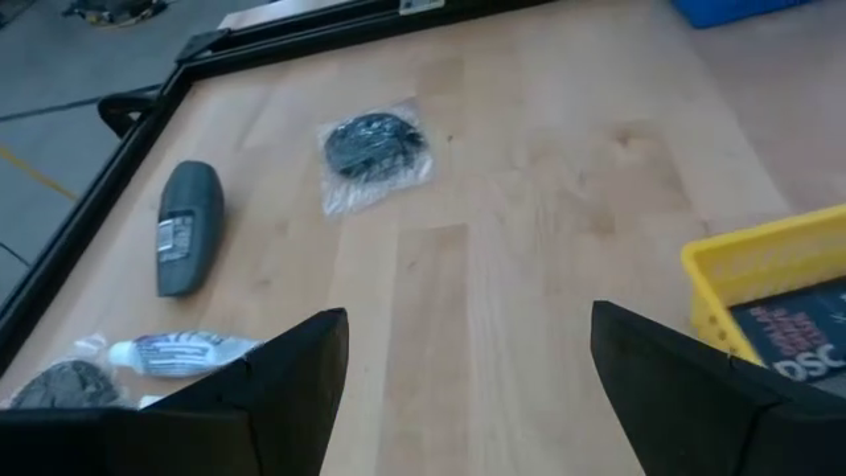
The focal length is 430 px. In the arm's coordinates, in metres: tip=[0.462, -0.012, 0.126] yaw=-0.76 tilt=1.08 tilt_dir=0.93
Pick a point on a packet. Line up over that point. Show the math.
Packet: at (374, 147)
Spot straight below the gripper: (509, 455)
Error right in the image ≈ -0.078 m
Error up in the image ≈ 0.235 m
Image right, in the arm's axes = (cos(yaw), sin(yaw)) = (cos(-0.76), sin(-0.76)) = (0.725, -0.689)
Image up, in the arm's axes = (-sin(yaw), cos(yaw)) = (0.689, 0.725)
Move = error right * image right + error up * image up = -0.078 * (0.725, -0.689) + 0.235 * (0.689, 0.725) = (0.105, 0.224) m
Goal = tip + move = (0.462, -0.012) + (0.105, 0.224) = (0.567, 0.212) m
Length of the move = sqrt(0.105^2 + 0.224^2) = 0.247 m
Lined up before moving (within 0.02 m)? 0.247 >= 0.02, so no
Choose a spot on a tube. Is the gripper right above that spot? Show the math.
Tube: at (172, 355)
Spot straight below the gripper: (509, 455)
Error right in the image ≈ -0.201 m
Error up in the image ≈ 0.065 m
Image right, in the arm's axes = (cos(yaw), sin(yaw)) = (cos(-0.76), sin(-0.76)) = (0.725, -0.689)
Image up, in the arm's axes = (-sin(yaw), cos(yaw)) = (0.689, 0.725)
Move = error right * image right + error up * image up = -0.201 * (0.725, -0.689) + 0.065 * (0.689, 0.725) = (-0.101, 0.186) m
Goal = tip + move = (0.462, -0.012) + (-0.101, 0.186) = (0.361, 0.174) m
Length of the move = sqrt((-0.101)^2 + 0.186^2) = 0.212 m
Lined up (within 0.02 m)? 0.212 >= 0.02, so no
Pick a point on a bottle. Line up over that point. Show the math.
Bottle: at (185, 238)
Spot straight below the gripper: (509, 455)
Error right in the image ≈ -0.217 m
Error up in the image ≈ 0.153 m
Image right, in the arm's axes = (cos(yaw), sin(yaw)) = (cos(-0.76), sin(-0.76)) = (0.725, -0.689)
Image up, in the arm's axes = (-sin(yaw), cos(yaw)) = (0.689, 0.725)
Move = error right * image right + error up * image up = -0.217 * (0.725, -0.689) + 0.153 * (0.689, 0.725) = (-0.052, 0.260) m
Goal = tip + move = (0.462, -0.012) + (-0.052, 0.260) = (0.410, 0.248) m
Length of the move = sqrt((-0.052)^2 + 0.260^2) = 0.265 m
Lined up before moving (within 0.02 m)? 0.265 >= 0.02, so no
